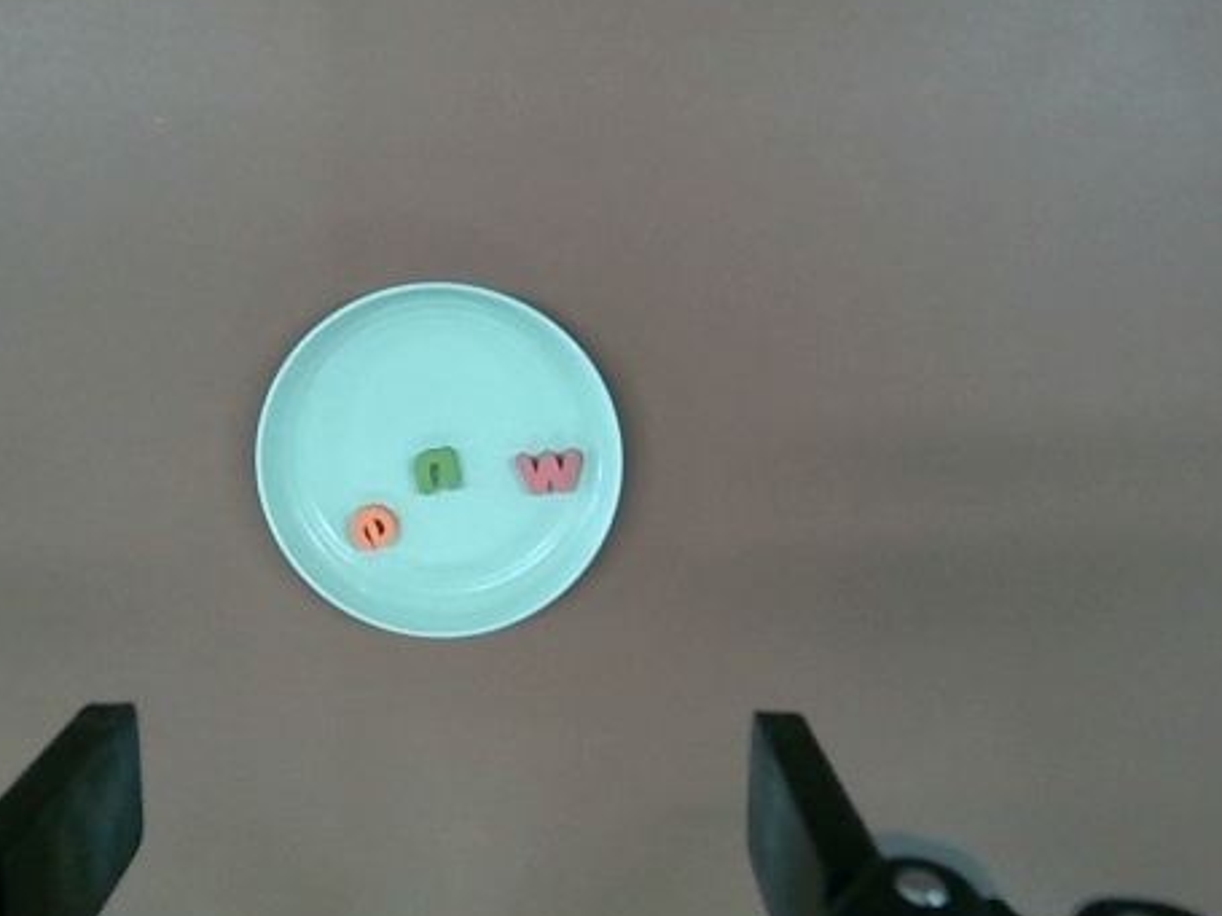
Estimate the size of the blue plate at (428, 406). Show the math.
Actual size ≈ 19.8 cm
Opposite edges: (256, 459), (621, 459)
Apparent size = 621 - 256 = 365 px
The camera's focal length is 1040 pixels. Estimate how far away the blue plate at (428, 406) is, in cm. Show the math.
Depth = focal length · actual size / apparent size = 1040 · 19.8 / 365 = 56.4 cm
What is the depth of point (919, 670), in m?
0.601
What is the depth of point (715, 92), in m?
0.552
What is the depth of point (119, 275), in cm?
57.1
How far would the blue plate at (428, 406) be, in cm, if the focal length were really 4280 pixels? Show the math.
Depth = focal length · actual size / apparent size = 4280 · 19.8 / 365 = 232.2 cm
